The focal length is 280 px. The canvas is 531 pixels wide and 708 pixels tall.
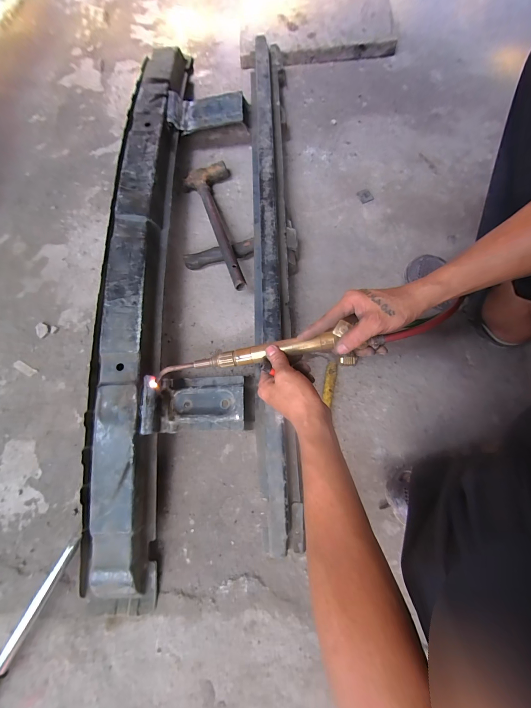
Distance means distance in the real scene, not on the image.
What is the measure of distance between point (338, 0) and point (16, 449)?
1.463 metres

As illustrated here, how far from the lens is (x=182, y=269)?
642 mm

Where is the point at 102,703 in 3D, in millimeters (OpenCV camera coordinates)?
(-244, 522, 412)

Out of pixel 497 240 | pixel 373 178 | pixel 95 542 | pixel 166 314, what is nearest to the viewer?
pixel 497 240

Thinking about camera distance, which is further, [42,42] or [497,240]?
[42,42]

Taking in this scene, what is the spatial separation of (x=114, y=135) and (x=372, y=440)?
0.993m

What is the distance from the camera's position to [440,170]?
69.1 cm

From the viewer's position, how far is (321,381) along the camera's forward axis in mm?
560

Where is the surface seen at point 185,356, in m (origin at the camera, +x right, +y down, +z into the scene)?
(-0.168, 0.005, 0.583)

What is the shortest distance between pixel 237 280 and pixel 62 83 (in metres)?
0.845

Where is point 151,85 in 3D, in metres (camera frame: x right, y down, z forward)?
(-0.272, -0.638, 0.657)

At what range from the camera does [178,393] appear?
1.614 feet

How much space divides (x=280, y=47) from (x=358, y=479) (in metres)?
1.109

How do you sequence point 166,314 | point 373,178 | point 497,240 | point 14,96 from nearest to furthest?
point 497,240 → point 166,314 → point 373,178 → point 14,96

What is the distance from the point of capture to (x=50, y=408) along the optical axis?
571 millimetres

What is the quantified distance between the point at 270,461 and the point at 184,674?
345mm

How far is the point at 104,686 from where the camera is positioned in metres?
0.421

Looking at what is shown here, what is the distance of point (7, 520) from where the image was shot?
523mm

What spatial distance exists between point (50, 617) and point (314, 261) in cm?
83.1

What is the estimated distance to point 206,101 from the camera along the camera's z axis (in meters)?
0.657

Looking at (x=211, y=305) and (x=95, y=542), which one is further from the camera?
(x=211, y=305)

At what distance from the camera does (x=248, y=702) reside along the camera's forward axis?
0.410 m

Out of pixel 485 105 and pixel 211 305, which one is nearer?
pixel 211 305
